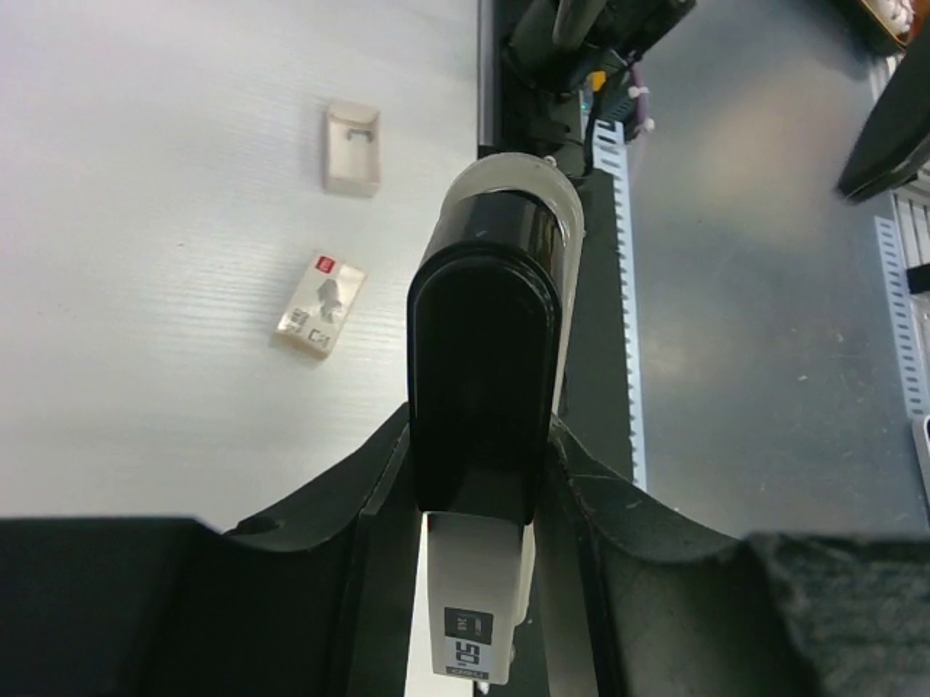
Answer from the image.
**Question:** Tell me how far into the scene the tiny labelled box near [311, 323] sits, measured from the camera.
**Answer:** Roughly 0.295 meters from the viewpoint.

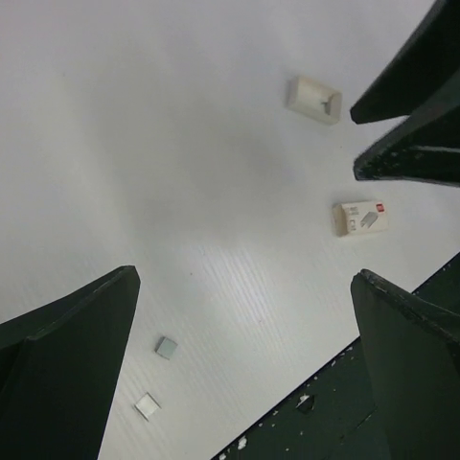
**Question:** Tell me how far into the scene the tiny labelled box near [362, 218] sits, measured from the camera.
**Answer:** Roughly 0.359 meters from the viewpoint.

